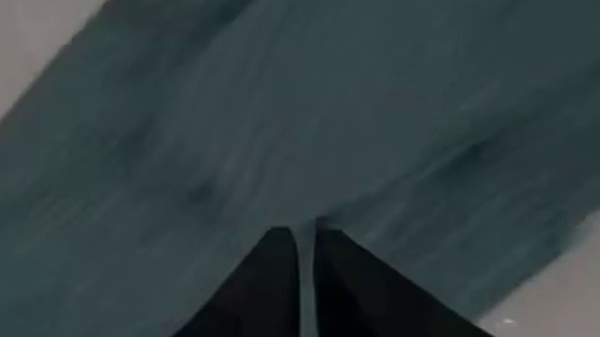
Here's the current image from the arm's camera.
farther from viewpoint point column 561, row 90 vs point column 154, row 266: point column 154, row 266
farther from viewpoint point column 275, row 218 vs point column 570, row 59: point column 275, row 218
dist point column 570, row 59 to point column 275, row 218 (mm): 129
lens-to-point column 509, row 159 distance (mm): 227
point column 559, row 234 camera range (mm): 222
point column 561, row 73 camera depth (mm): 220
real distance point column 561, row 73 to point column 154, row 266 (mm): 188
